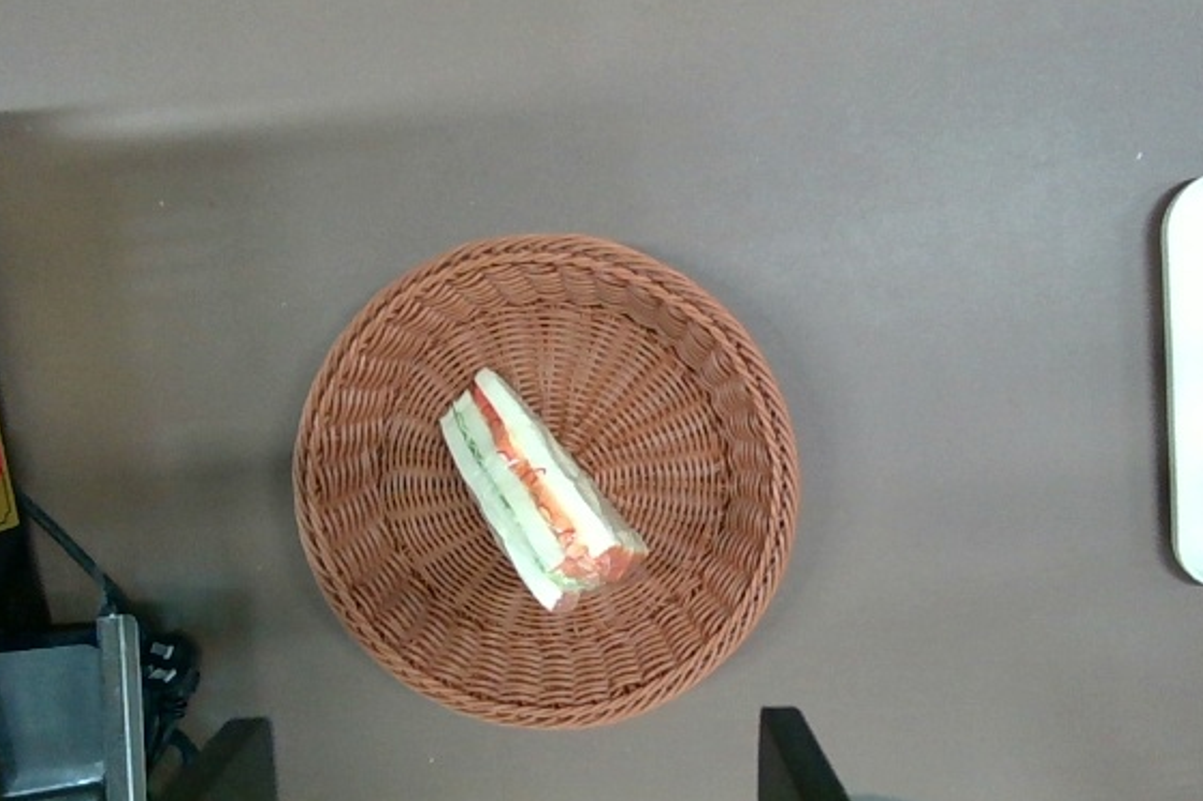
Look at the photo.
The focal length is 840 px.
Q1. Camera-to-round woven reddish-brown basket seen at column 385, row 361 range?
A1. about 49.3 centimeters

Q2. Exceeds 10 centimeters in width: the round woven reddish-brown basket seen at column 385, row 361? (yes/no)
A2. yes

